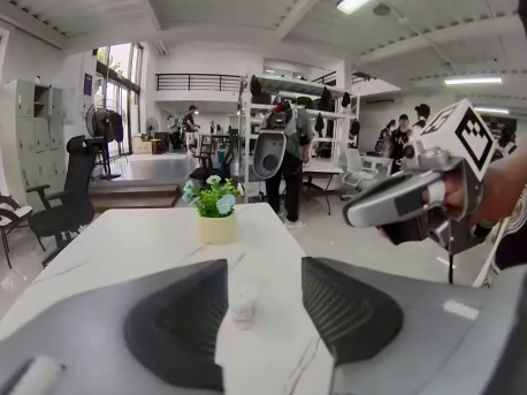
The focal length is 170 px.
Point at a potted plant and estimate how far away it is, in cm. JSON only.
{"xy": [212, 207], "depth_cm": 48.0}
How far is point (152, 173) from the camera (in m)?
3.22
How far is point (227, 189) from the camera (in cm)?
47.3
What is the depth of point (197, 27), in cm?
211.0
